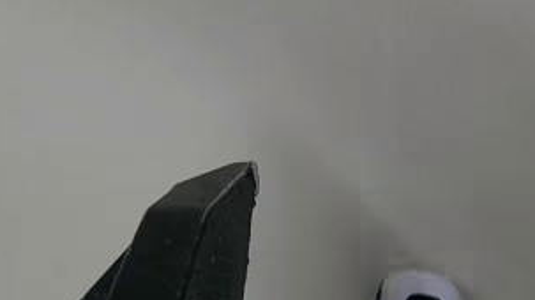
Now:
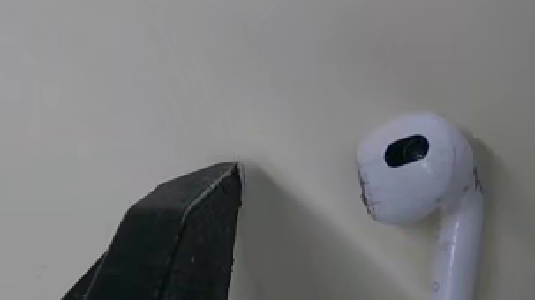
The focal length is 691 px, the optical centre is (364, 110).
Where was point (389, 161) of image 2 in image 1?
moved
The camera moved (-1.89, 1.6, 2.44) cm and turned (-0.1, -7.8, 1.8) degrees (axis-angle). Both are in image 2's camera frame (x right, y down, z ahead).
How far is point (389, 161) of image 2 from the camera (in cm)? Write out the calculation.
Match in image 1: it moved, so can't triangulate
Depth ~ 10.0 cm
